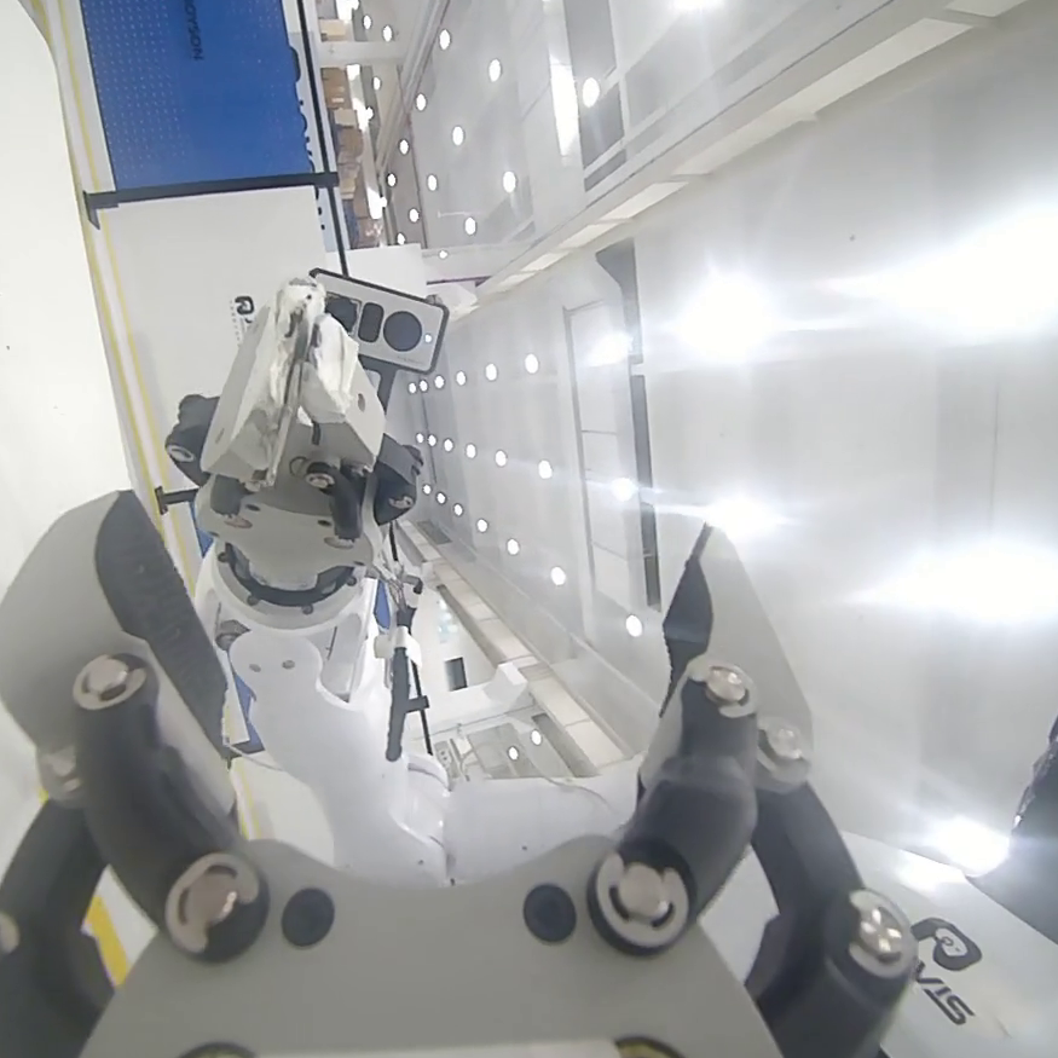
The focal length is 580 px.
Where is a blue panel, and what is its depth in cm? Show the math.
Location: (183, 24)
Edges: (87, 43), (282, 11)
Apparent size = √((282 − 87)² + (43 − 11)²) = 198 px
Real size ≈ 88.7 cm
Depth = focal length × real size / apparent size = 580 × 88.7 / 198 = 259.8 cm
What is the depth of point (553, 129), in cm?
497.4
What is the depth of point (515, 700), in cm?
622.8
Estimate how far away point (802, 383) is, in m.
4.12
